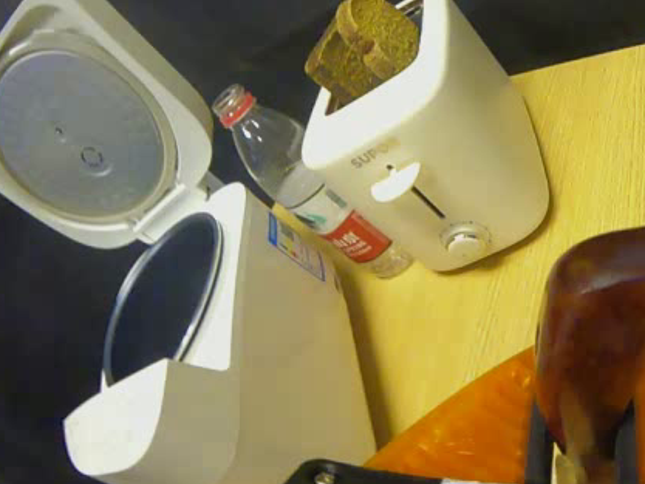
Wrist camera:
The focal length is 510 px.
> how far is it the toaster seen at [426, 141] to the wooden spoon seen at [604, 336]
23.1 centimetres
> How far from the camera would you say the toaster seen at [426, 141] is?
28.4 centimetres
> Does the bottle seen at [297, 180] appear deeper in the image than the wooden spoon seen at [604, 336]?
yes
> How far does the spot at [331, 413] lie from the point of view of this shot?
31.9 centimetres
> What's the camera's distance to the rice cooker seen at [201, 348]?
29.4 centimetres
